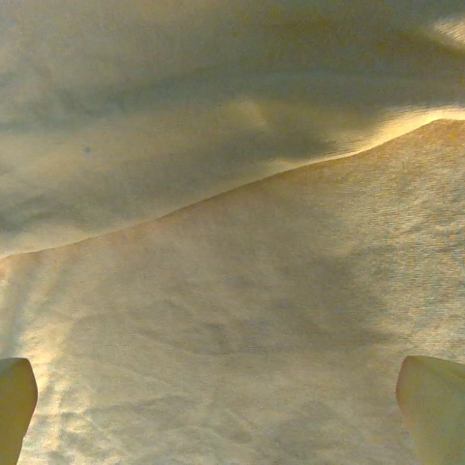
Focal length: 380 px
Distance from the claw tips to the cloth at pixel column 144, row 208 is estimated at 3.1in.
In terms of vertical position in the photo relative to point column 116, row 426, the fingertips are further up.
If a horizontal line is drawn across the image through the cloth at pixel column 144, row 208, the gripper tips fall below it.
